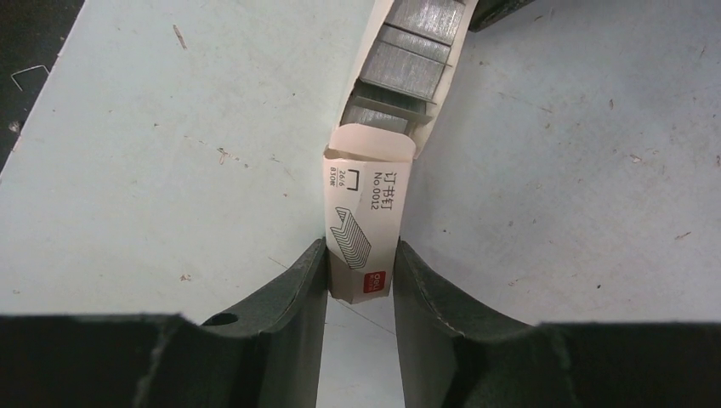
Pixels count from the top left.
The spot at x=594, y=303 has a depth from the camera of 19 centimeters.
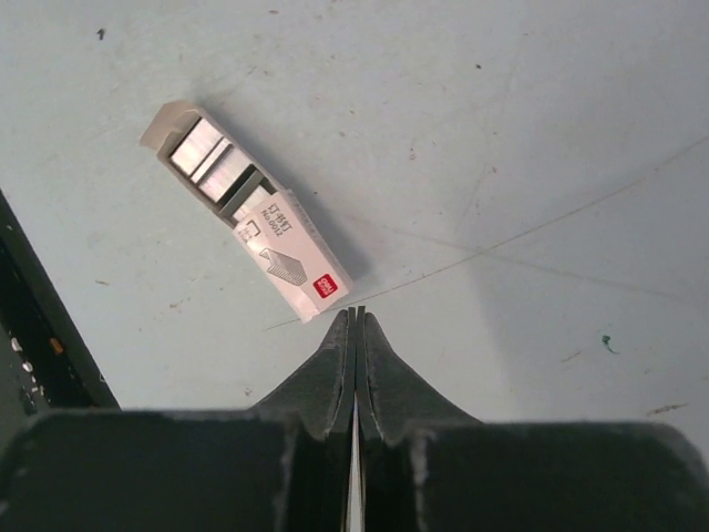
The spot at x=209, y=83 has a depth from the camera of 22 centimeters.
